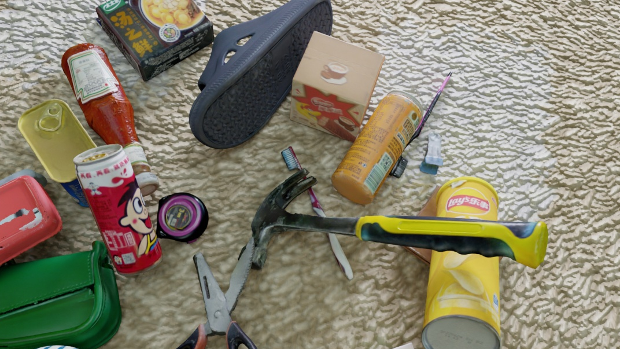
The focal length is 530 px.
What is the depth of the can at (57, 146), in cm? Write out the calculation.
Edges: (23, 113), (88, 205)
Physical size ≈ 12.9 cm
Size in the image = √((88 − 23)² + (205 − 113)²) = 113 px
Distance from the camera = focal length × physical size ÷ size in the image = 530 × 12.9 ÷ 113 = 60.5 cm
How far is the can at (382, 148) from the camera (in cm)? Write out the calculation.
Edges: (411, 96), (345, 197)
Physical size ≈ 15.1 cm
Size in the image = √((411 − 345)² + (197 − 96)²) = 121 px
Distance from the camera = focal length × physical size ÷ size in the image = 530 × 15.1 ÷ 121 = 66.1 cm
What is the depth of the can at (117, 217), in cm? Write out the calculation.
Edges: (95, 147), (145, 270)
Physical size ≈ 14.0 cm
Size in the image = √((145 − 95)² + (270 − 147)²) = 133 px
Distance from the camera = focal length × physical size ÷ size in the image = 530 × 14.0 ÷ 133 = 55.8 cm
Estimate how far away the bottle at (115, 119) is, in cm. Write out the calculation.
Edges: (74, 45), (148, 195)
Physical size ≈ 20.3 cm
Size in the image = √((148 − 74)² + (195 − 45)²) = 167 px
Distance from the camera = focal length × physical size ÷ size in the image = 530 × 20.3 ÷ 167 = 64.4 cm
